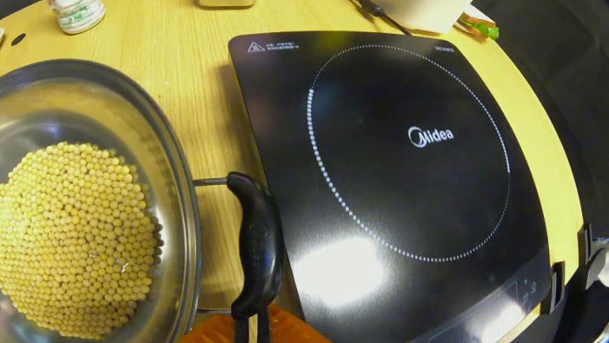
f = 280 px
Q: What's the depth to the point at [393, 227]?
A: 0.17 m.
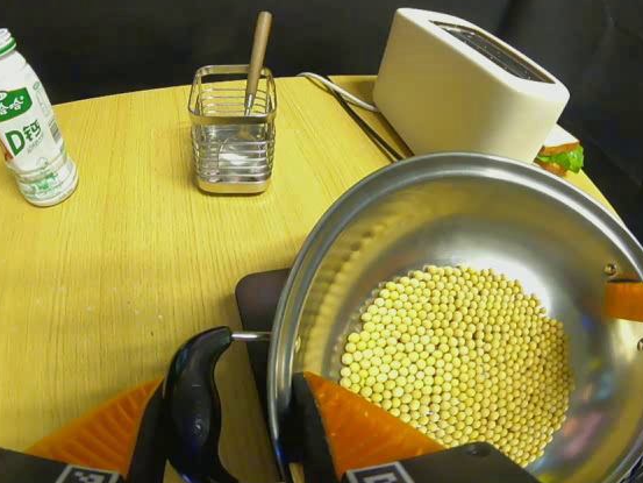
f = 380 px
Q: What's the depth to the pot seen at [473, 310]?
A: 0.24 m.
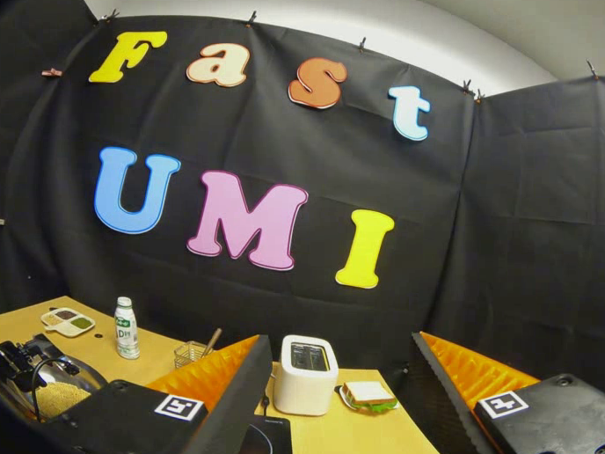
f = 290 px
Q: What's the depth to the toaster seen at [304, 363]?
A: 0.56 m.
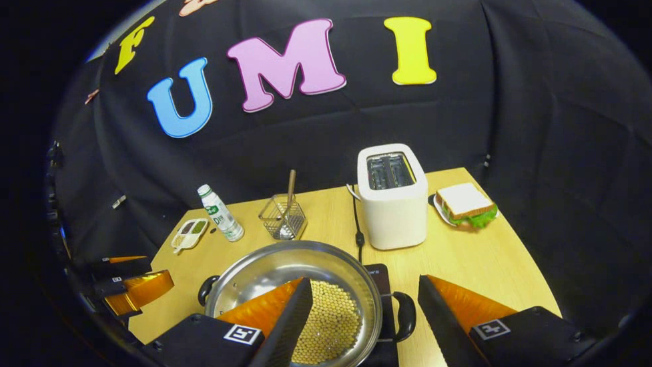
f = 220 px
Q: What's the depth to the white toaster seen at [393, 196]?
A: 0.35 m.
